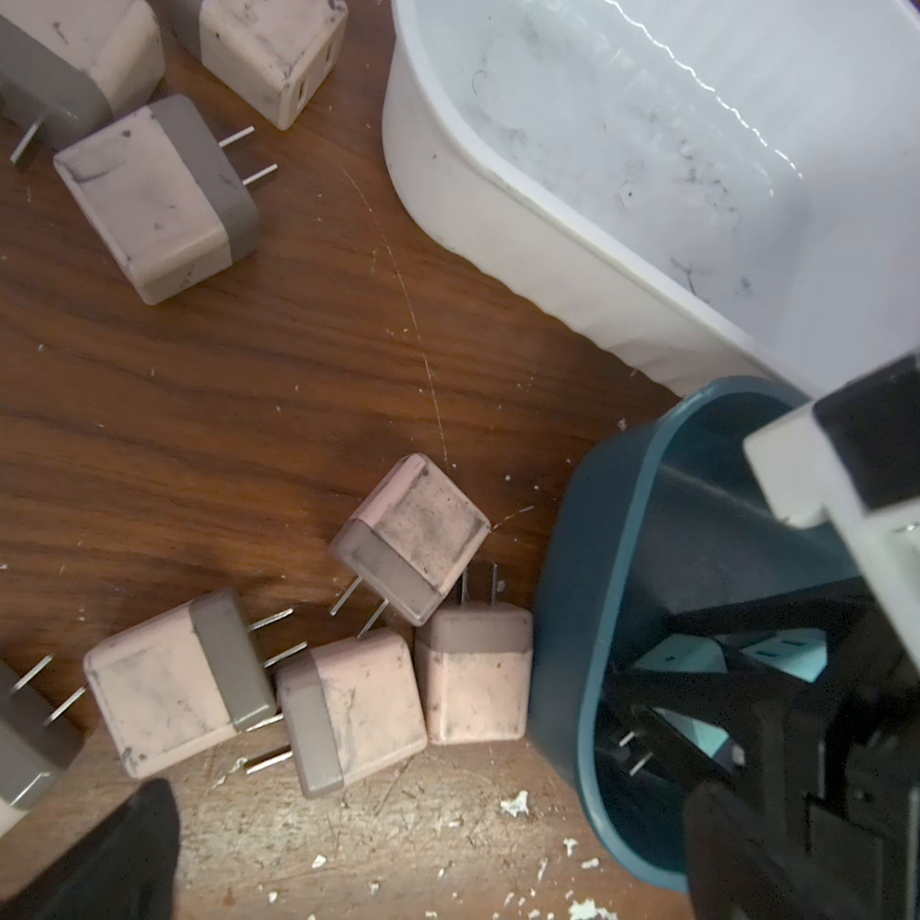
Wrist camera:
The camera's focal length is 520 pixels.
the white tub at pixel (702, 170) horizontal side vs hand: Right.
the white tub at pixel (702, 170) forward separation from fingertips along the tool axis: 9.1in.
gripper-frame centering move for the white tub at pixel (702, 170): Right: 5.4in; up: 4.1in.
